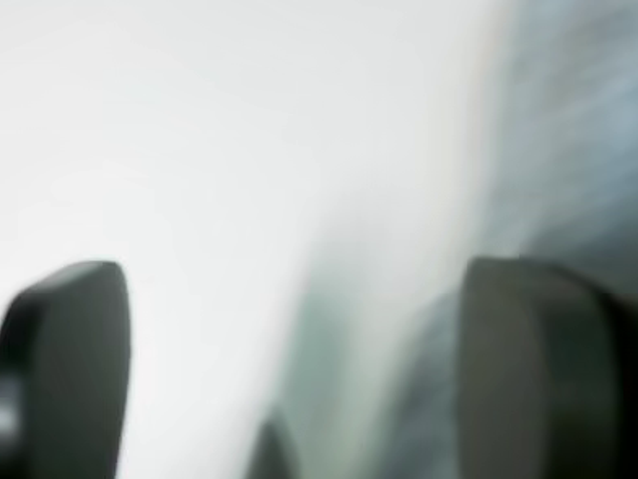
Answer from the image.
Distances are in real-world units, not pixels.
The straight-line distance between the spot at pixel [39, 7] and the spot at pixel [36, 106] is 2.2 centimeters.
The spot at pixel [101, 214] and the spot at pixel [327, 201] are 4.9 centimeters apart.
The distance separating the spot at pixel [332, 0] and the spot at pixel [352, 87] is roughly 1.9 centimeters.
